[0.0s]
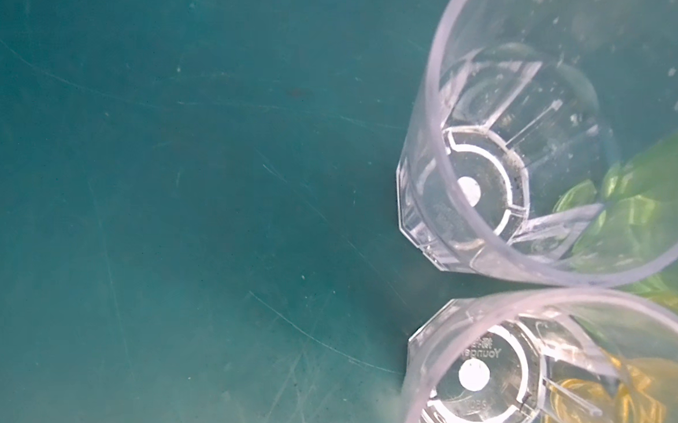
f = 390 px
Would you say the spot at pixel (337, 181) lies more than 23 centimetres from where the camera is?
no
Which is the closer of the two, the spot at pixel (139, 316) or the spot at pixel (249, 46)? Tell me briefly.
Going with the spot at pixel (139, 316).
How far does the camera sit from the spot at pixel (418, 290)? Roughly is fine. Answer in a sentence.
The camera is 17 centimetres from the spot at pixel (418, 290).
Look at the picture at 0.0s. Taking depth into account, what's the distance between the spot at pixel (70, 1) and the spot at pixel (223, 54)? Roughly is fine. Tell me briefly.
6 centimetres
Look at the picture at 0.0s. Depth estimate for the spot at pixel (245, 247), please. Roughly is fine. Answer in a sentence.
It's roughly 17 centimetres from the lens.
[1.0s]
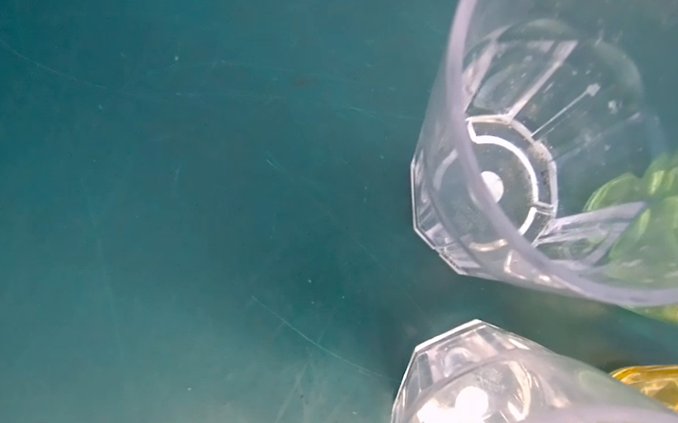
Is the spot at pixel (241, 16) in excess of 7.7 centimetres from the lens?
yes
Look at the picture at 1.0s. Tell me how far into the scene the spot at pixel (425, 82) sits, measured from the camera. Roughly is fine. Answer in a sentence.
The depth is 18 centimetres.
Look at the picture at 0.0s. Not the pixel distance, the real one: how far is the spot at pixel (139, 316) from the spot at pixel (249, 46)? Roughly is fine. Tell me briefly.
Looks like 12 centimetres.
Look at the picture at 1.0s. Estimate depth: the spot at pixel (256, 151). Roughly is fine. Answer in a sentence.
The depth is 17 centimetres.
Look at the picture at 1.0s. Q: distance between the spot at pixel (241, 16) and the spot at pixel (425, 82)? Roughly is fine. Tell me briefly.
roughly 8 centimetres
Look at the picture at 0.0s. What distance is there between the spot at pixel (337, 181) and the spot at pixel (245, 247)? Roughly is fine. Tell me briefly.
Straight line: 5 centimetres.
